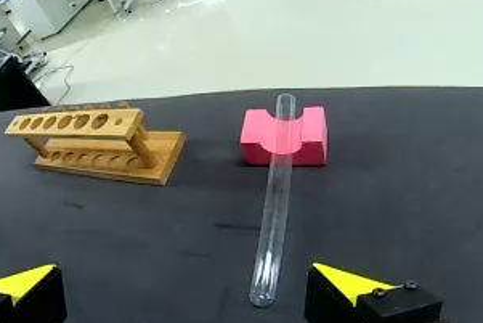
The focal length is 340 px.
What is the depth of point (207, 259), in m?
0.29
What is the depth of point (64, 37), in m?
3.29
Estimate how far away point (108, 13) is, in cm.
323.3
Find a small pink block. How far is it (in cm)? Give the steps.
Position in the image: (305, 142)
Edges: (241, 135), (326, 135)
Size in the image = 326 - 241 = 85 px
True size: about 8.0 cm
Depth = focal length * true size / size in the image = 340 * 8.0 / 85 = 32.0 cm
